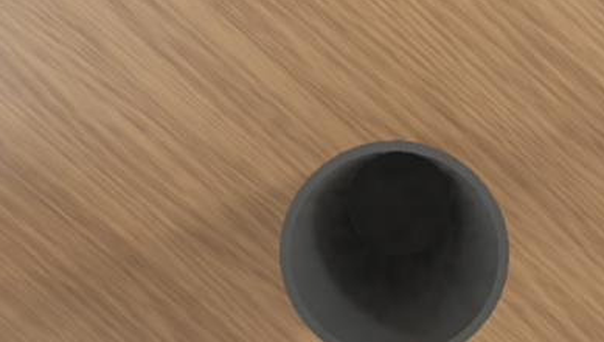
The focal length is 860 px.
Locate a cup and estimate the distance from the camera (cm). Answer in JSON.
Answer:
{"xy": [393, 252], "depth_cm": 32.5}

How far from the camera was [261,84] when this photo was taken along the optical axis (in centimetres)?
32.7

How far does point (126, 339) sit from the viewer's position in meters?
0.35

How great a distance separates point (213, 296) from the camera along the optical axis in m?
0.34

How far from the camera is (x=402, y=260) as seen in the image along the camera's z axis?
319 mm

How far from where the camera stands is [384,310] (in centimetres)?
27.7

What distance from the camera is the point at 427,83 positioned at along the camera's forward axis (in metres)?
0.32
